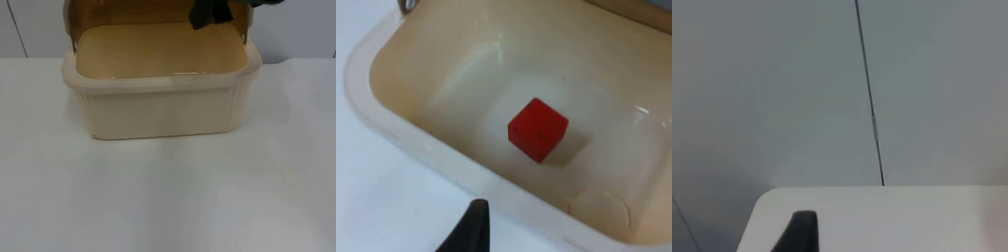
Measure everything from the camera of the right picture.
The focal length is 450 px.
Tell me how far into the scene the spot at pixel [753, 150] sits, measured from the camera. about 734 mm
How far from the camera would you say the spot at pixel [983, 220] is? about 661 mm
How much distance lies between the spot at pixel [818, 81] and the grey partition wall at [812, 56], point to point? about 41 mm
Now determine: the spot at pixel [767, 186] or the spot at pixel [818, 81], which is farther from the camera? the spot at pixel [767, 186]
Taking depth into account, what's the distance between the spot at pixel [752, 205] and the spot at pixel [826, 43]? about 371 mm
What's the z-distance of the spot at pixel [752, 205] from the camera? about 822 mm
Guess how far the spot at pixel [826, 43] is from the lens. about 590 mm
